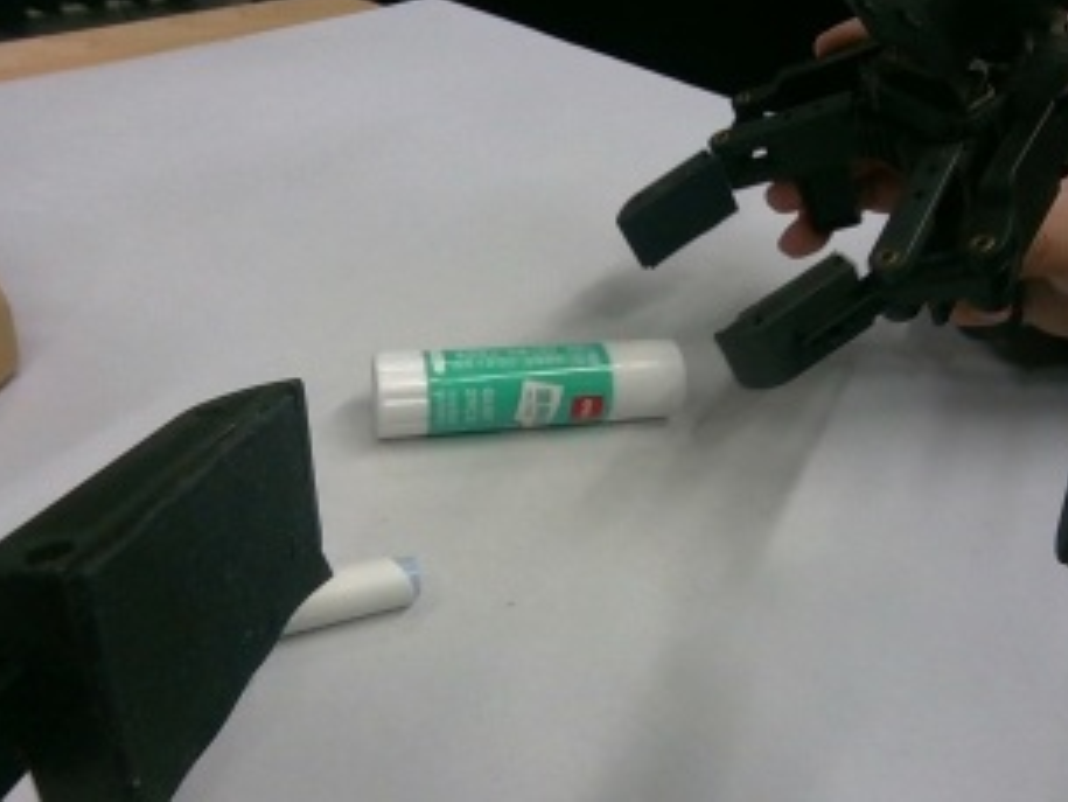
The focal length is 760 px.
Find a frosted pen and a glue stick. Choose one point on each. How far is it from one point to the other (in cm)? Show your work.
Frosted pen: at (372, 586), depth ≈ 17.9 cm
Glue stick: at (488, 390), depth ≈ 22.5 cm
Difference in the image plane ≈ 5.0 cm
Depth difference = 22.5 − 17.9 = 4.6 cm
Distance = √(difference in the image plane² + depth difference²) = √(5.0² + 4.6²) = 6.8 cm
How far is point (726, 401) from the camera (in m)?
0.276
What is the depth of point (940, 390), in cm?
30.6
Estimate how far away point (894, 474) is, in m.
0.261
